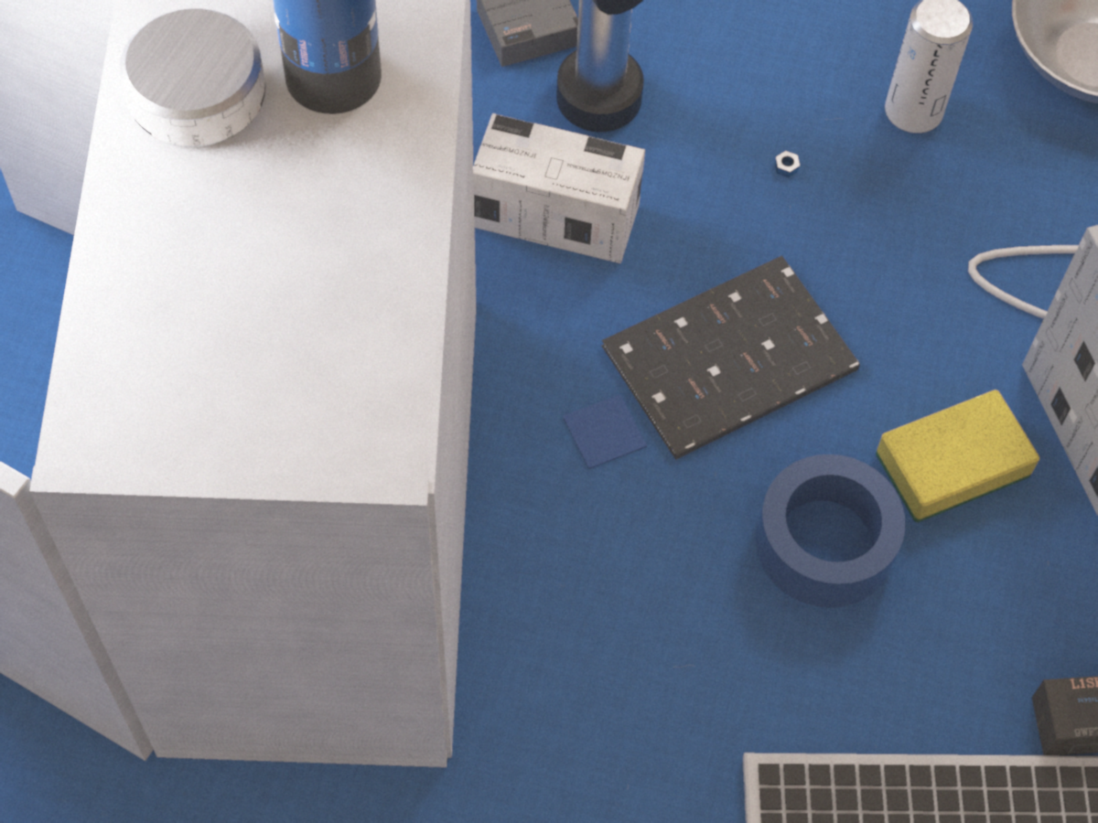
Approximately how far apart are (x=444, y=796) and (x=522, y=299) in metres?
0.443

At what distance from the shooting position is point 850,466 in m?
1.556

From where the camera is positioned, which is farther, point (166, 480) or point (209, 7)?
point (209, 7)

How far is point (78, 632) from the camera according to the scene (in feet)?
4.107

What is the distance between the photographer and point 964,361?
1.660 metres

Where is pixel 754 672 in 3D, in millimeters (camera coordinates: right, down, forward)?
(160, 203, 1522)

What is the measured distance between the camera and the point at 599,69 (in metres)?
1.707

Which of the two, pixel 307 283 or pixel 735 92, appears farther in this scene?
pixel 735 92

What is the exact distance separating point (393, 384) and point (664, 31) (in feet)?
2.655

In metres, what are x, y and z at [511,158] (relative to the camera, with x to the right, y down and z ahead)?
(-0.032, -0.213, 1.648)

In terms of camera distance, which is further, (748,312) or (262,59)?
(748,312)

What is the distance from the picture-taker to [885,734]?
4.923ft

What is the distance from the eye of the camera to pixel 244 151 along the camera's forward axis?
3.898ft

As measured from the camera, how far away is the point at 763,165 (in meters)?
1.752

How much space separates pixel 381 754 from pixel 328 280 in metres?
0.457

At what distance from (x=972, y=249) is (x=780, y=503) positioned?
13.22 inches

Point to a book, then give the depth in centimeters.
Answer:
[729,357], 164.6 centimeters

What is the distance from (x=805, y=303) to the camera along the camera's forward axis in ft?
5.488
